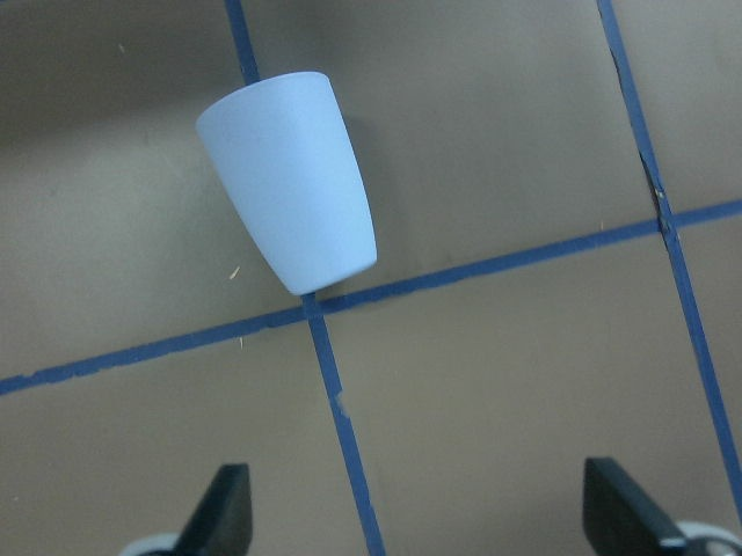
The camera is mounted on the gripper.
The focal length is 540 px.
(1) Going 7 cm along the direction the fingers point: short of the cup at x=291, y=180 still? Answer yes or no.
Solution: Yes.
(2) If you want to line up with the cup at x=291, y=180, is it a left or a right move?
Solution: Left.
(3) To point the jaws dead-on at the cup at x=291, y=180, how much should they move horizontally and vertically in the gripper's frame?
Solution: Left by 5.5 cm; up by 9.6 cm.
